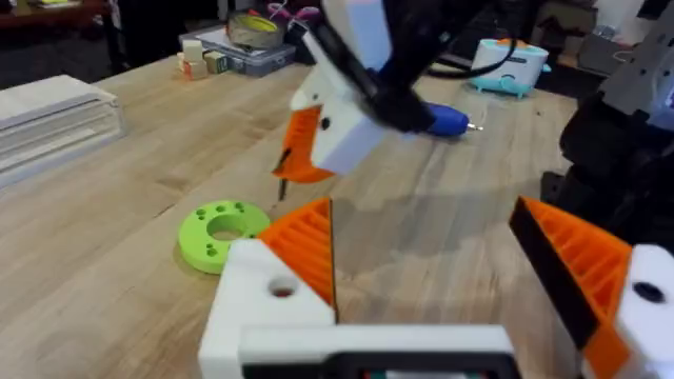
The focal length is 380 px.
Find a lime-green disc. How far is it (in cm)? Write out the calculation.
Location: (225, 220)
Edge pixels: (186, 261), (246, 203)
Span in the image = √((246 − 186)² + (261 − 203)²) = 83 px
Actual span ≈ 8.4 cm
Depth = focal length × actual span ÷ span in the image = 380 × 8.4 ÷ 83 = 38.5 cm
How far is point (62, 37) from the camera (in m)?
3.104
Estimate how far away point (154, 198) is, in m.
0.420
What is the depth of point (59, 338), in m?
0.286
